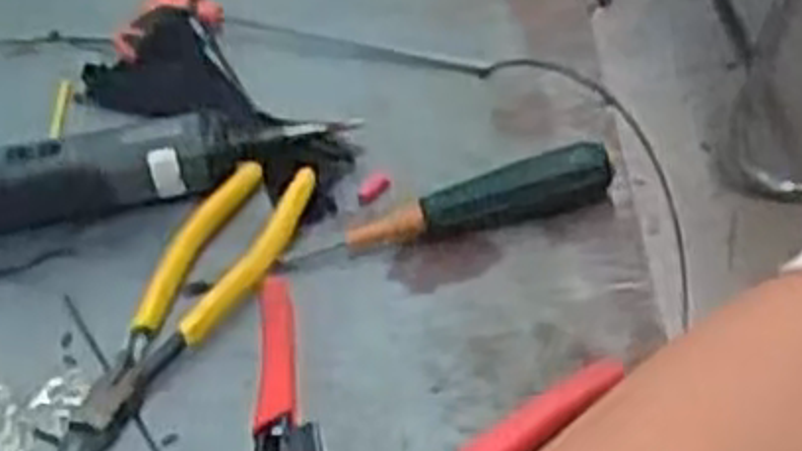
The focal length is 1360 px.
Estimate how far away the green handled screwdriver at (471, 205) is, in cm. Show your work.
Edge pixels: (291, 257), (614, 175)
Physical size parallel to the image plane ≈ 14.8 cm
Size in the image = √((614 - 291)² + (257 - 175)²) = 333 px
Distance = focal length × physical size / size in the image = 1360 × 14.8 / 333 = 60.4 cm
